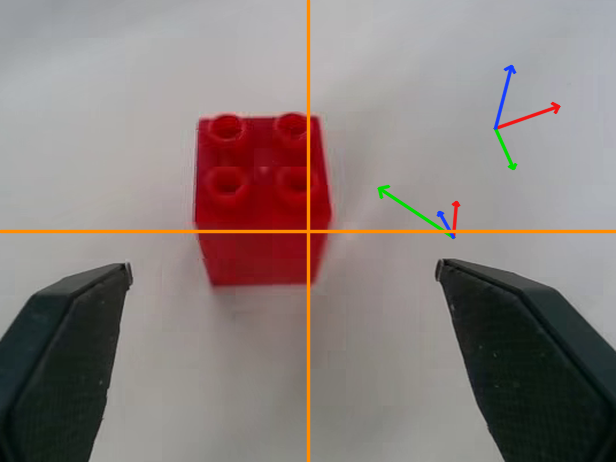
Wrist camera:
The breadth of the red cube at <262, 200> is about 3.3 cm.
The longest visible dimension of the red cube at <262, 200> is 4.9 cm.
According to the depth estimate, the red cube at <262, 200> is 11.2 cm from the camera.
